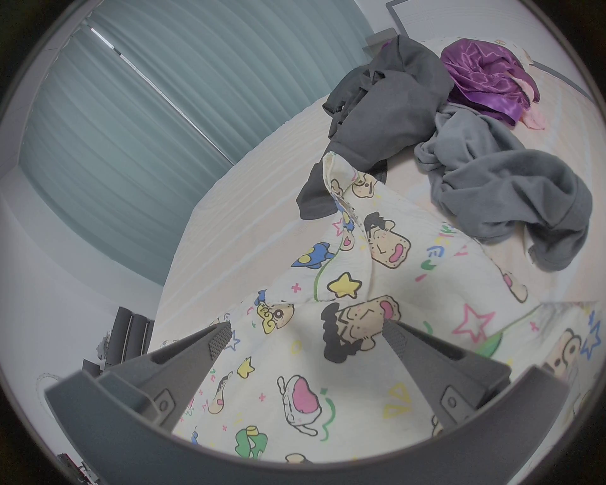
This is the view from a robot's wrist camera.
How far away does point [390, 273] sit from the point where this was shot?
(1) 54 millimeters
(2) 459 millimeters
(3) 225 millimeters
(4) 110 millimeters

(4)

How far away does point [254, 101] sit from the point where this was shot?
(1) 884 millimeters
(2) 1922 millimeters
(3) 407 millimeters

(1)

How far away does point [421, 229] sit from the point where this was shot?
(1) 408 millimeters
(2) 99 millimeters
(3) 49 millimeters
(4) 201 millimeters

(2)

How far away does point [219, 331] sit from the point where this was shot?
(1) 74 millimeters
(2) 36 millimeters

(1)

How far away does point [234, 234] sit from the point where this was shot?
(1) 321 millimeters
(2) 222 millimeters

(1)

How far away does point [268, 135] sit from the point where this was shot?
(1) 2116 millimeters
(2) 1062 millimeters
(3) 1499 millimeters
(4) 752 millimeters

(2)

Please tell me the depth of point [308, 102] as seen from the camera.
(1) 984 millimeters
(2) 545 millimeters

(1)

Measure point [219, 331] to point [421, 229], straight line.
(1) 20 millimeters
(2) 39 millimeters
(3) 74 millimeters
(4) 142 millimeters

(4)

